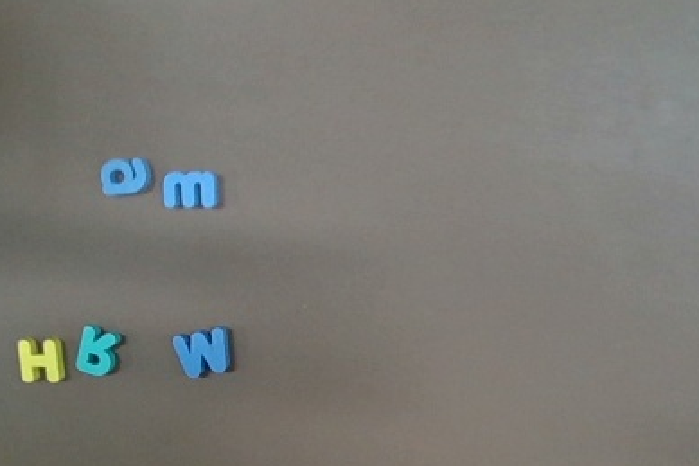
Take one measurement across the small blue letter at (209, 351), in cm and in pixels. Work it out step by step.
Physical size ~ 3.7 cm
Endpoints: (179, 358), (229, 348)
Apparent size = sqrt((229 - 179)**2 + (358 - 348)**2) = 51 px
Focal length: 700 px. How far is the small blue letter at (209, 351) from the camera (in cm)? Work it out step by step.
Depth = focal length * physical size / apparent size = 700 * 3.7 / 51 = 50.8 cm
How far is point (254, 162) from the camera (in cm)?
46.5
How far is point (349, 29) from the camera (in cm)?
44.4
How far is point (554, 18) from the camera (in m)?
0.42
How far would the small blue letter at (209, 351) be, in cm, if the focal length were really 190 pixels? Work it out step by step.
Depth = focal length * physical size / apparent size = 190 * 3.7 / 51 = 13.8 cm
